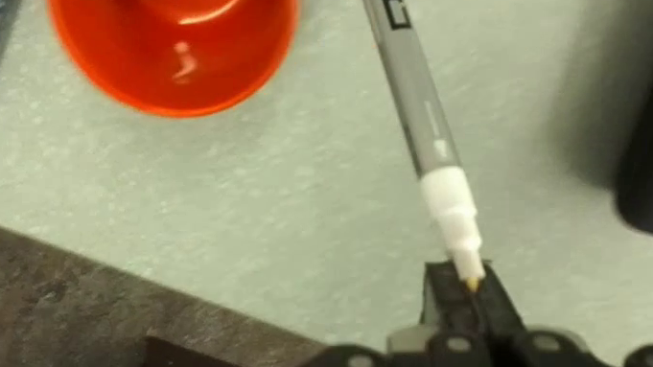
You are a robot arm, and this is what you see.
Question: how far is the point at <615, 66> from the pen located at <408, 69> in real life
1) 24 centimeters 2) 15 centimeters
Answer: 1

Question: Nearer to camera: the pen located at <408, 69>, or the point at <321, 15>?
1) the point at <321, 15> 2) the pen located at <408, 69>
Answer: 2

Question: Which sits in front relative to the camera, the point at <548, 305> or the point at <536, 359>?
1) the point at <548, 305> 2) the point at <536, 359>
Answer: 2

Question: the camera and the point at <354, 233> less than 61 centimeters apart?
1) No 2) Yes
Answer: 2

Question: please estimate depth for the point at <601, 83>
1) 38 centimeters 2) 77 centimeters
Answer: 1

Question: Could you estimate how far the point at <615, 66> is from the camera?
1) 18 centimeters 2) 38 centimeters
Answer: 2

